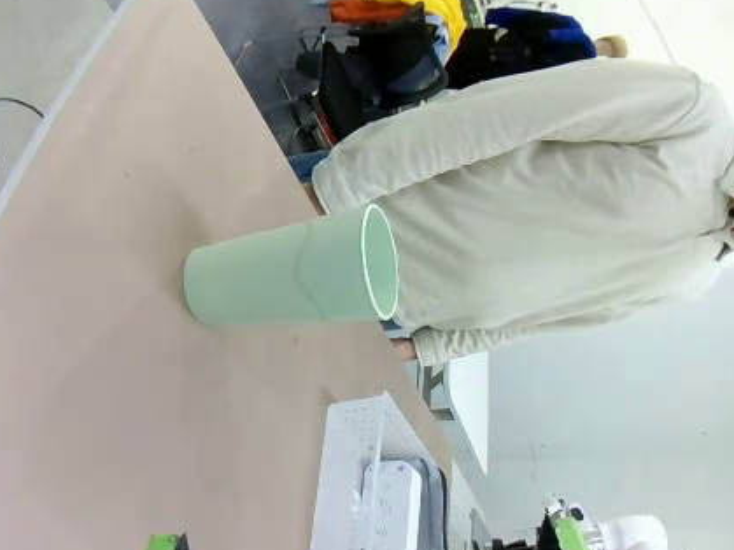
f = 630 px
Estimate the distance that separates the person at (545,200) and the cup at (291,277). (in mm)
522mm
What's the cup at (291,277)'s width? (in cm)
7.2cm
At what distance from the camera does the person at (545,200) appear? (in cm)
82.6cm
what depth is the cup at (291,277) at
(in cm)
45.7cm
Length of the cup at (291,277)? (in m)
0.173m
